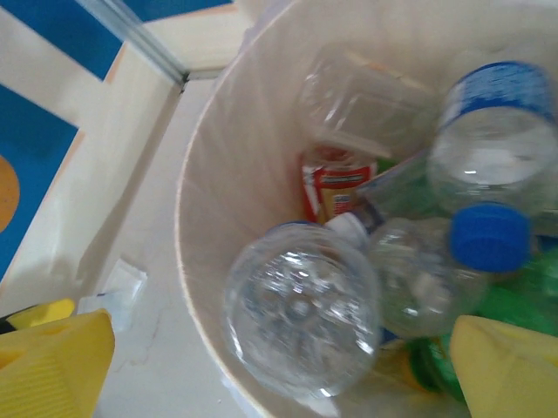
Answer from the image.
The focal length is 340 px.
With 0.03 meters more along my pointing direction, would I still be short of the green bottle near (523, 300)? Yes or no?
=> Yes
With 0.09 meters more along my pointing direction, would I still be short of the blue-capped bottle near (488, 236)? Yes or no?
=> No
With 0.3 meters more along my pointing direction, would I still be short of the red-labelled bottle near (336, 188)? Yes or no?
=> No
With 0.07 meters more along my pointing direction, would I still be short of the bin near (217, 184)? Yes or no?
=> Yes
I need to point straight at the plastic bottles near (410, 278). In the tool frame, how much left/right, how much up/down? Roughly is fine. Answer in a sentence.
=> Aligning the claw with the plastic bottles near (410, 278) in gripper coordinates takes 0.07 meters right and 0.04 meters down.
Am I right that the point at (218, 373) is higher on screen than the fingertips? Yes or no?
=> No.
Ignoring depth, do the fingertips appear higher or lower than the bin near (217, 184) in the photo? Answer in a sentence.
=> In the photo, the fingertips appear lower than the bin near (217, 184).
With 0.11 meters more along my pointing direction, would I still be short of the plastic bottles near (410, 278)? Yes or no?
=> No
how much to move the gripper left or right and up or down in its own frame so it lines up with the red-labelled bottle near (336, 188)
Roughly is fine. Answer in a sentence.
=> To center the red-labelled bottle near (336, 188) on the tool axis, the gripper moves 0.04 meters right and 0.03 meters down.
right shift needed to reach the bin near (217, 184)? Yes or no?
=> No
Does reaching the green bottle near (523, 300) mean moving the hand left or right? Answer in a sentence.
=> Horizontally, the green bottle near (523, 300) is offset from the gripper to the right.
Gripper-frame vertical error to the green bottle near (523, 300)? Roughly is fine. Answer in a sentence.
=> The up/down move of the end effector in its own frame that lines it up with the green bottle near (523, 300) is 0.04 meters down.
